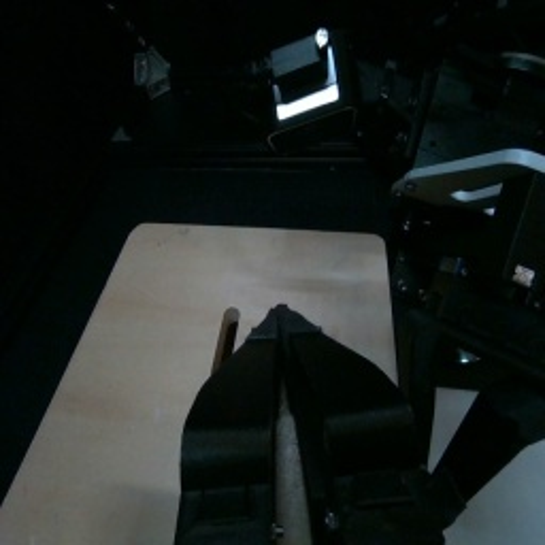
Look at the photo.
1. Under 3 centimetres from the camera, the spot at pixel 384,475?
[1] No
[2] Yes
[1] No
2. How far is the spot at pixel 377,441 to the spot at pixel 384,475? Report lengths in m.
0.006 metres
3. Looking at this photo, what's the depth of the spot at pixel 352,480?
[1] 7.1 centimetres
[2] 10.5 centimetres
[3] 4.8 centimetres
[1] 7.1 centimetres
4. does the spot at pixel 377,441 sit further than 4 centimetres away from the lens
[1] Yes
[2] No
[1] Yes
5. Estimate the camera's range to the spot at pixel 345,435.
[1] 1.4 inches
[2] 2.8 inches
[2] 2.8 inches
